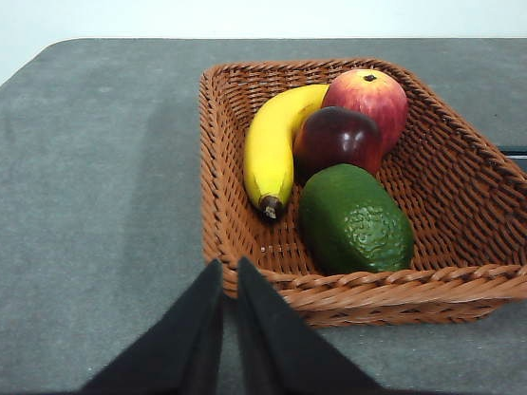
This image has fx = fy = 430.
### If the robot picked up the banana and carried it to the brown wicker basket at [451, 282], would that object end up farther from the camera or closer to it than where it started?
closer

### Seen from the camera, does the brown wicker basket at [451, 282] have to move closer or farther to get over to the dark maroon fruit at [337, 138]?
farther

### What's the horizontal direction, as seen in this image, that the brown wicker basket at [451, 282] should be moved to line up with the gripper?
left

